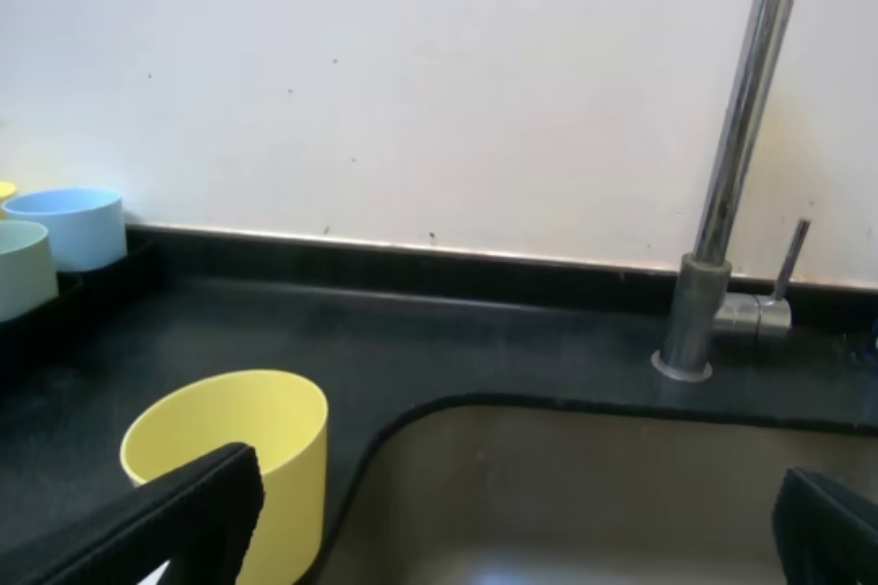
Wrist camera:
Slicing the image top to bottom at a point between the faucet at (709, 309) and the yellow cup at (257, 407), would the faucet at (709, 309) be in the right or left half?
Answer:
right
With the origin at the yellow cup at (257, 407) and x increasing to the left in the image, is the faucet at (709, 309)'s x coordinate positive or negative?
Answer:
negative
